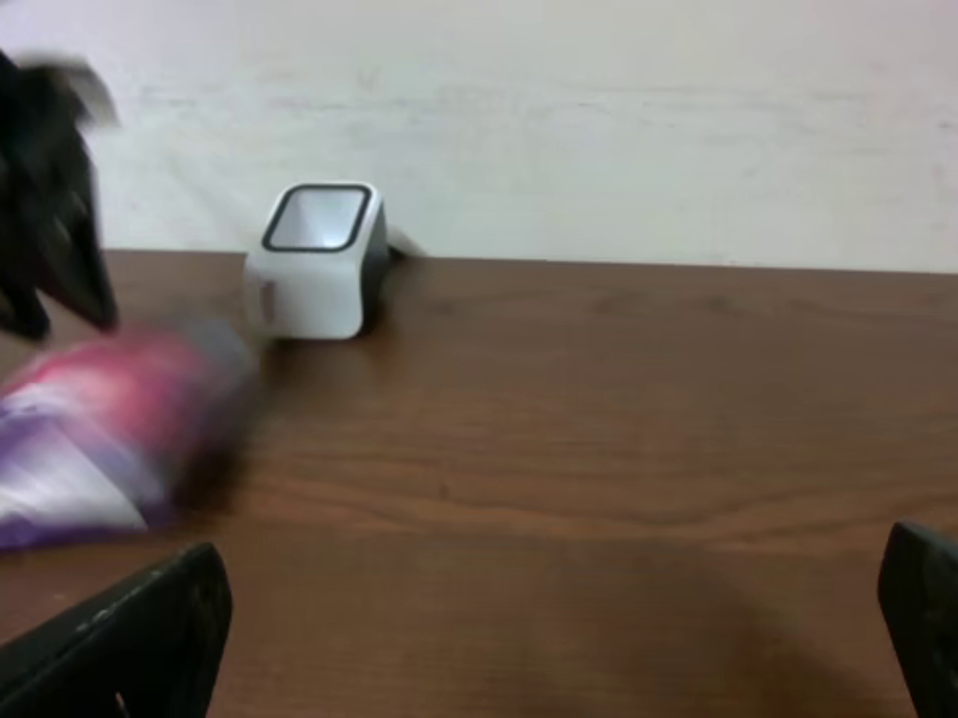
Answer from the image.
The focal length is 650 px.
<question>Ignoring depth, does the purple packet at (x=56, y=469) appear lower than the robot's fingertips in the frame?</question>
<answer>No.</answer>
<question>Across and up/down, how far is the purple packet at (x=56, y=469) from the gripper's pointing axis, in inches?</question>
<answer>The in-plane displacement from the gripper axis to the purple packet at (x=56, y=469) amounts to 8.7 inches to the left and 3.8 inches down.</answer>
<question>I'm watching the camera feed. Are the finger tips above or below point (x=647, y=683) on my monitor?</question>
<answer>The finger tips appear above point (x=647, y=683) in the camera image.</answer>
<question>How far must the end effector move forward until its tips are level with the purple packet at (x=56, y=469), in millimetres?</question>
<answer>Still 169 millimetres.</answer>
